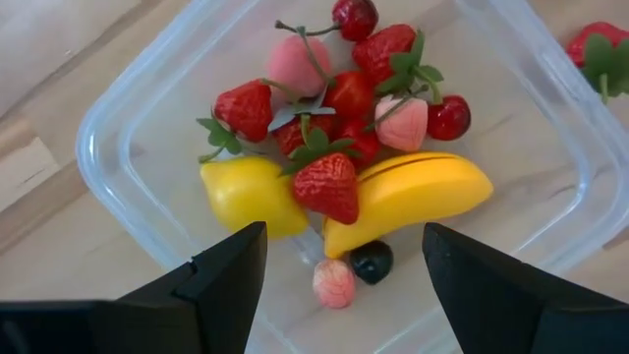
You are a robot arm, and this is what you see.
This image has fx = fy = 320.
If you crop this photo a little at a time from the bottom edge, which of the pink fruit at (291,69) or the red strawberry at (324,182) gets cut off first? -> the red strawberry
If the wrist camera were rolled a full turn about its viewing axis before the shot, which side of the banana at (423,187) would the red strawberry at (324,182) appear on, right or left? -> left
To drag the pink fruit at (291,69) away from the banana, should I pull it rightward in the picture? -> no
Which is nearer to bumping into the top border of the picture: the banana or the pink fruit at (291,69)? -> the pink fruit
